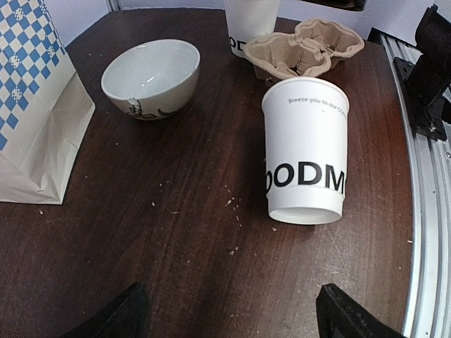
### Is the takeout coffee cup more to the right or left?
right

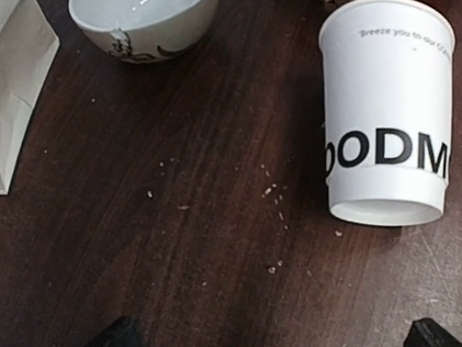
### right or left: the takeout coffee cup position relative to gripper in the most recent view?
right

